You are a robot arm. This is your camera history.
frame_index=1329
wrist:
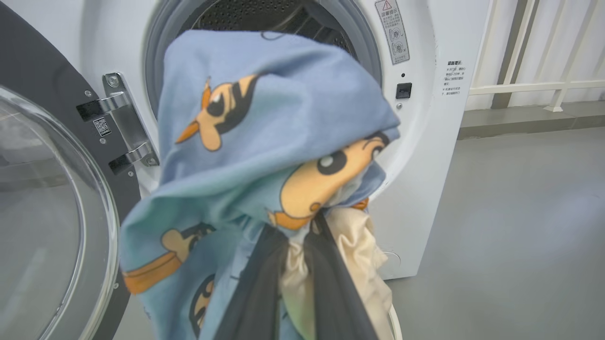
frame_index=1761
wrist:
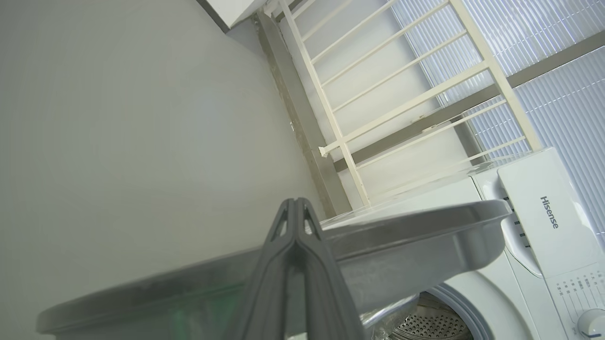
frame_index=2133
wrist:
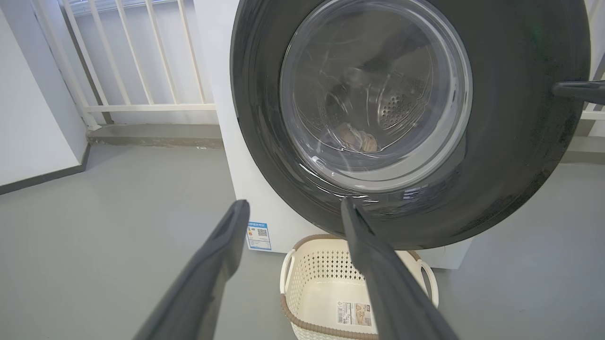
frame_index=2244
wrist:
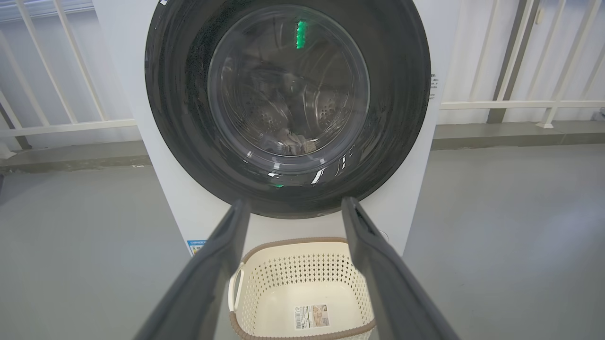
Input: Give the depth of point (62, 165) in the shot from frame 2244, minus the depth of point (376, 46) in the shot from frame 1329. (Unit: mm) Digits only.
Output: 819
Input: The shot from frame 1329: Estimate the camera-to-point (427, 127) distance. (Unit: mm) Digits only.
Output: 336
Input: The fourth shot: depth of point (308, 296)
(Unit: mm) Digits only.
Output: 547
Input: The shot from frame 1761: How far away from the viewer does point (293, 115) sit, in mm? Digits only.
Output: 1283
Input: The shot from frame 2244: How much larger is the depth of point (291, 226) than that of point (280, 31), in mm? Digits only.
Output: 183
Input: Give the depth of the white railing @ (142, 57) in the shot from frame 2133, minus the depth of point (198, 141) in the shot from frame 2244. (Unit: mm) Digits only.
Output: 717
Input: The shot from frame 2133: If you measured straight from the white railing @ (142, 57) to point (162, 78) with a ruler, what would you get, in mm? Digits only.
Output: 135
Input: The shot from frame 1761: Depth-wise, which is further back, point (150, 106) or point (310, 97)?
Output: point (310, 97)
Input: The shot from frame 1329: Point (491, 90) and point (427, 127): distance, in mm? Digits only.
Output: 1247
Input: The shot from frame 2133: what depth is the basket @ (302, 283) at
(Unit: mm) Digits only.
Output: 545
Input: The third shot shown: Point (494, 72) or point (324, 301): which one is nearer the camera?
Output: point (494, 72)
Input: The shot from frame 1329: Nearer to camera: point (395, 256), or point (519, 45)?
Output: point (395, 256)
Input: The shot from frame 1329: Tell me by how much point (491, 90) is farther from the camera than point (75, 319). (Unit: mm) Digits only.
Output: 1004
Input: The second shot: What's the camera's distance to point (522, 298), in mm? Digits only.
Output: 333
